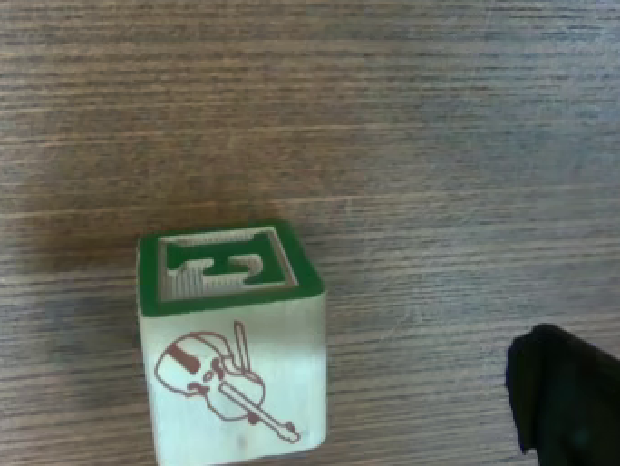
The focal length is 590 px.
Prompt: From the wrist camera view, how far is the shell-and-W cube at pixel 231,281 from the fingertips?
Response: Around 12 millimetres, I'd say.

